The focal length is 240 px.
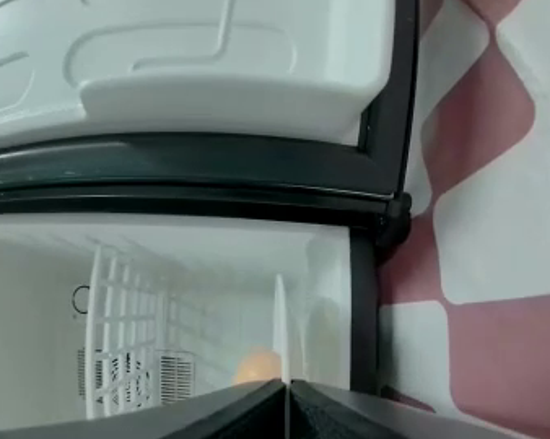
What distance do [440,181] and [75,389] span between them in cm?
54.3

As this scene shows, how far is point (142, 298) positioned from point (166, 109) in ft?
0.84

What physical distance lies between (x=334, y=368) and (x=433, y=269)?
4.14 inches

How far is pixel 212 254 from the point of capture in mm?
235

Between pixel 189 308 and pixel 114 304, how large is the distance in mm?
141

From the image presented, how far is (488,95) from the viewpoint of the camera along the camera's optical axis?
0.11 metres

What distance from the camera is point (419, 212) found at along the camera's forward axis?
0.17 meters

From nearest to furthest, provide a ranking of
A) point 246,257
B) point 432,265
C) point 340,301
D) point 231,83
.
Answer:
point 231,83 < point 432,265 < point 340,301 < point 246,257

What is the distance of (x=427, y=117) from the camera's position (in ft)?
0.55

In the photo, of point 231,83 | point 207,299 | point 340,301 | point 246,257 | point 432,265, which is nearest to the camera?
point 231,83

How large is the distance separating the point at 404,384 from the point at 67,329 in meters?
0.47

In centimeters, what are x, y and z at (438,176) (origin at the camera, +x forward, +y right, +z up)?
(15.1, 11.1, 3.3)

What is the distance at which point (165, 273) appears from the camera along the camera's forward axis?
0.32m

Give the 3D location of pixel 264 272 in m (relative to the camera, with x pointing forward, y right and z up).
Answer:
(0.293, -0.013, -0.063)

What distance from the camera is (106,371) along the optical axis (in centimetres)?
18.9

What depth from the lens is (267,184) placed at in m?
0.14

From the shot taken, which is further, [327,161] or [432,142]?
[432,142]

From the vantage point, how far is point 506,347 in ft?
0.26

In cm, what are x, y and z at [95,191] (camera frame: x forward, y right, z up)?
(13.9, -11.2, 2.1)

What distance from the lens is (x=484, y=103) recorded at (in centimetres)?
11.1

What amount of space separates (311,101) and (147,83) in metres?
0.07

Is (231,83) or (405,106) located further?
(405,106)

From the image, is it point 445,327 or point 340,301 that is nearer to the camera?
point 445,327
